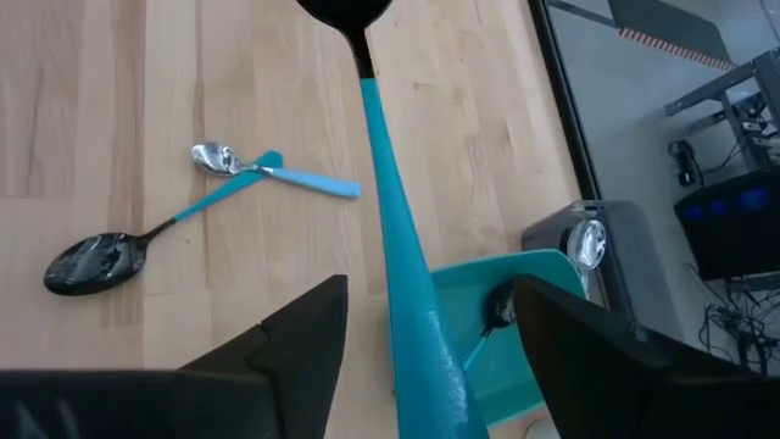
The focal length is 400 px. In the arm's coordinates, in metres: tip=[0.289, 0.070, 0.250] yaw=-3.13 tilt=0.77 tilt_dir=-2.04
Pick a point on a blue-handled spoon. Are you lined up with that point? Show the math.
Blue-handled spoon: pixel (104, 260)
Where the gripper would land if lowered straight down: (278, 329)
Offset right in the image ~ -0.130 m
Offset up in the image ~ 0.044 m
Image right, in the arm's axes = (cos(yaw), sin(yaw)) = (cos(-3.13), sin(-3.13)) = (-1.000, -0.012)
Image up, in the arm's axes = (-sin(yaw), cos(yaw)) = (0.012, -1.000)
Move = offset right * image right + offset up * image up = -0.130 * (-1.000, -0.012) + 0.044 * (0.012, -1.000) = (0.131, -0.042) m
Goal = tip + move = (0.289, 0.070) + (0.131, -0.042) = (0.420, 0.028) m
Length of the move = sqrt(0.131**2 + (-0.042)**2) = 0.138 m
Lined up (within 0.02 m)? 0.138 >= 0.02, so no
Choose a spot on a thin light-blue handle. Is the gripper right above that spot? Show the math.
Thin light-blue handle: pixel (269, 160)
Where the gripper would land if lowered straight down: (278, 329)
Offset right in the image ~ -0.021 m
Offset up in the image ~ 0.154 m
Image right, in the arm's axes = (cos(yaw), sin(yaw)) = (cos(-3.13), sin(-3.13)) = (-1.000, -0.012)
Image up, in the arm's axes = (-sin(yaw), cos(yaw)) = (0.012, -1.000)
Move = offset right * image right + offset up * image up = -0.021 * (-1.000, -0.012) + 0.154 * (0.012, -1.000) = (0.023, -0.154) m
Goal = tip + move = (0.289, 0.070) + (0.023, -0.154) = (0.312, -0.084) m
Length of the move = sqrt(0.023**2 + (-0.154)**2) = 0.156 m
Lined up (within 0.02 m)? 0.156 >= 0.02, so no
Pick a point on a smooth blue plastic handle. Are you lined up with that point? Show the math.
Smooth blue plastic handle: pixel (339, 188)
Where the gripper would land if lowered straight down: (278, 329)
Offset right in the image ~ 0.048 m
Offset up in the image ~ 0.137 m
Image right, in the arm's axes = (cos(yaw), sin(yaw)) = (cos(-3.13), sin(-3.13)) = (-1.000, -0.012)
Image up, in the arm's axes = (-sin(yaw), cos(yaw)) = (0.012, -1.000)
Move = offset right * image right + offset up * image up = 0.048 * (-1.000, -0.012) + 0.137 * (0.012, -1.000) = (-0.046, -0.138) m
Goal = tip + move = (0.289, 0.070) + (-0.046, -0.138) = (0.243, -0.068) m
Length of the move = sqrt((-0.046)**2 + (-0.138)**2) = 0.145 m
Lined up (within 0.02 m)? 0.145 >= 0.02, so no
